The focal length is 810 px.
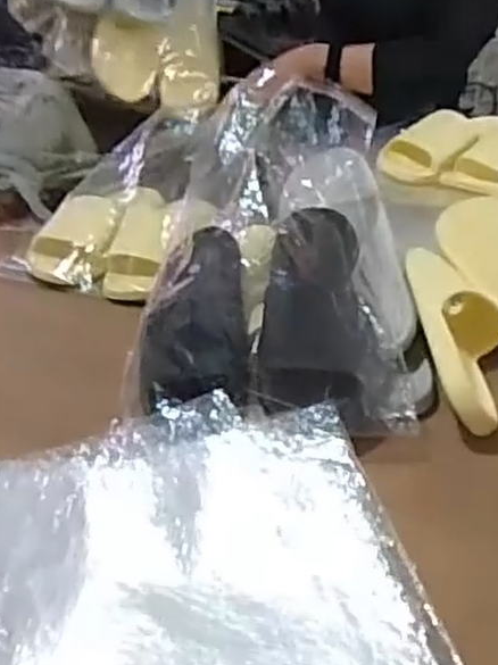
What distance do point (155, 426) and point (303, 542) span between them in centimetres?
18.2

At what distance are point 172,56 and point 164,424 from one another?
0.86 meters

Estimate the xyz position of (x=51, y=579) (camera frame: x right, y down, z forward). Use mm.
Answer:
(-141, 177, 575)

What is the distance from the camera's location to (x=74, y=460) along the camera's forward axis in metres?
0.66

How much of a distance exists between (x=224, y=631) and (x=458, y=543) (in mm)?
329

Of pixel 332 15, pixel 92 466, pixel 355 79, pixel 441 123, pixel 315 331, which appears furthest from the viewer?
pixel 332 15

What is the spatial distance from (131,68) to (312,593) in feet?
3.40

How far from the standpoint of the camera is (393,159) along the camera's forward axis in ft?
4.00

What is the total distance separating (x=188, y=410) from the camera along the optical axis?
72.6 cm

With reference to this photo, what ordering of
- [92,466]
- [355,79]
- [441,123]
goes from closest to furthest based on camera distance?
[92,466] < [441,123] < [355,79]

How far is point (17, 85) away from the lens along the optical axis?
1.45 metres

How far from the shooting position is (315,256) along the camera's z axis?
2.679 ft

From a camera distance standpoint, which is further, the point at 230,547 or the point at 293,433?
the point at 293,433

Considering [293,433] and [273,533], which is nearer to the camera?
[273,533]

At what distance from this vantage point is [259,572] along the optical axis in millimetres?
581

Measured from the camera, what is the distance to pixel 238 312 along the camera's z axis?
2.680 feet

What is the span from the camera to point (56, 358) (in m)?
1.10

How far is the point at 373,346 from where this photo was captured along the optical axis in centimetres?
76.2

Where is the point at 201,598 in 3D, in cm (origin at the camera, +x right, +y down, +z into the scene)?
(-3.4, 19.1, 56.9)

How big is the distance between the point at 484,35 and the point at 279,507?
1.19m

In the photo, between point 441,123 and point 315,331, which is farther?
point 441,123

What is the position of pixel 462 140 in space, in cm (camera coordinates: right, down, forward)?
(31.3, -27.9, 120.0)

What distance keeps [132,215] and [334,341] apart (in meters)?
0.47
